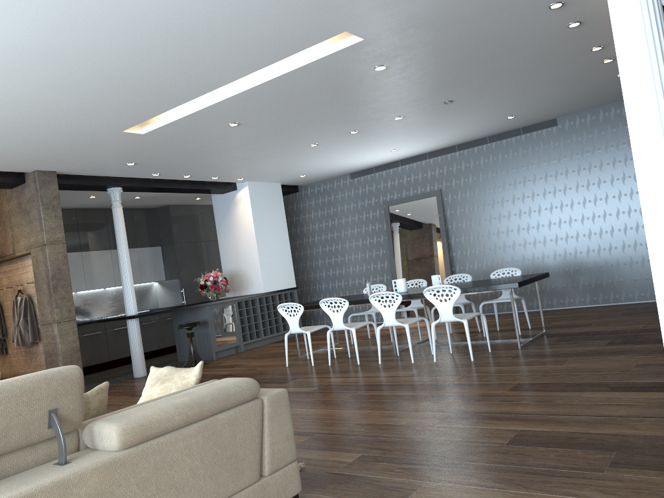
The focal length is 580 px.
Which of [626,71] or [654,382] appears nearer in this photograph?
[626,71]

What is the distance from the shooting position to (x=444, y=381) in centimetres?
525

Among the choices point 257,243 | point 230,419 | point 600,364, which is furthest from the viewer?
point 257,243

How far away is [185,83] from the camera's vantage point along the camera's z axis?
16.8 feet

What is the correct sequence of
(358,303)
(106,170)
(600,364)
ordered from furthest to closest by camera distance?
(106,170) → (358,303) → (600,364)

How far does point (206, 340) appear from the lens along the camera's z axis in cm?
942

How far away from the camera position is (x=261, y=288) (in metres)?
10.5

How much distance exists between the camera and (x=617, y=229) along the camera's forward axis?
8.63 meters

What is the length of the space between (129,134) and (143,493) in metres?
4.97

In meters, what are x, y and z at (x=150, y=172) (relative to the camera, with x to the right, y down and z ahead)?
(-2.71, -1.13, 8.56)

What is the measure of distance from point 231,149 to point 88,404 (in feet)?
18.9

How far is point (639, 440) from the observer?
312 cm

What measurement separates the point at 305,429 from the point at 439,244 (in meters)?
6.42

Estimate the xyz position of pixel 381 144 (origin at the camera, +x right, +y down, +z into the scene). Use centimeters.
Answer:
(78, -165, 904)

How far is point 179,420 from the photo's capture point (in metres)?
2.44

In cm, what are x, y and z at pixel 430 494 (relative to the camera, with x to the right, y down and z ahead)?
(48, 121, 283)

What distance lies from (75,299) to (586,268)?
896cm

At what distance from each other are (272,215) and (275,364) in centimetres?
378

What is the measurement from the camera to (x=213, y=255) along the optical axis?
41.4ft

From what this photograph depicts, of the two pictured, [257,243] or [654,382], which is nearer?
[654,382]

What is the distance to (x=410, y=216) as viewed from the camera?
10.6 metres

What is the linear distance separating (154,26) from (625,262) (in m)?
7.49

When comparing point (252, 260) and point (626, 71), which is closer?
point (626, 71)
